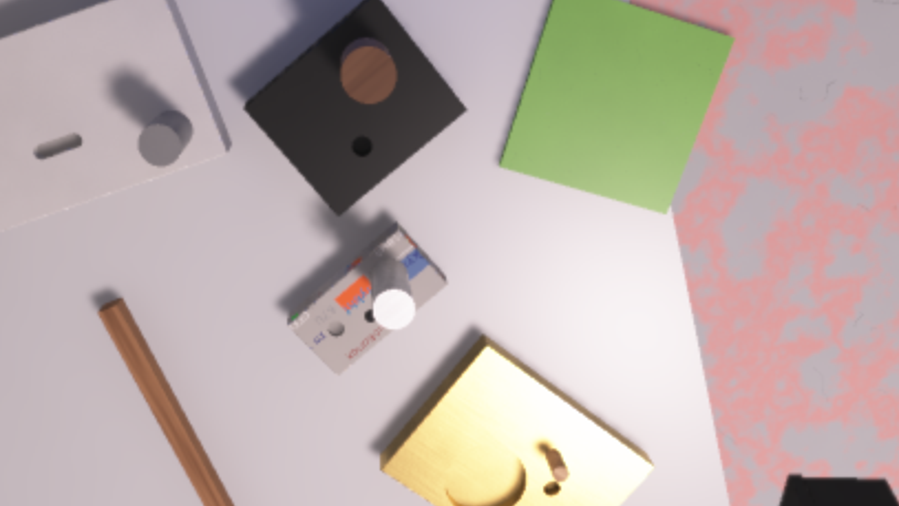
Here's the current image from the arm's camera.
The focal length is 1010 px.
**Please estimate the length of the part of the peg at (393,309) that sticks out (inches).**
approx. 1.7 inches

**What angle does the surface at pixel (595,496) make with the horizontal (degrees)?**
approx. 0 degrees

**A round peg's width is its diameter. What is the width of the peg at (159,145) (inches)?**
approx. 0.6 inches

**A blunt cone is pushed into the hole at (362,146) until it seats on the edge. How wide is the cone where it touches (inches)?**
approx. 0.4 inches

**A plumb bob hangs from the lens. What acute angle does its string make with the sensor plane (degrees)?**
approx. 72 degrees

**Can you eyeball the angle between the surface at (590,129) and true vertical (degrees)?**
approx. 90 degrees

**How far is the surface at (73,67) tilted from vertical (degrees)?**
approx. 90 degrees

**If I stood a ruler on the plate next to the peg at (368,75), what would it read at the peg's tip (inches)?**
approx. 1.4 inches

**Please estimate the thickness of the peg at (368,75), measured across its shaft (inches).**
approx. 0.8 inches

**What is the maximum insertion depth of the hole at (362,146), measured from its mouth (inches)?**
approx. 0.5 inches

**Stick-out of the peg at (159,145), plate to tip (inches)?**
approx. 1.4 inches

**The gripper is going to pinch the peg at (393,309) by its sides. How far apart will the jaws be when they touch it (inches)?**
approx. 0.7 inches

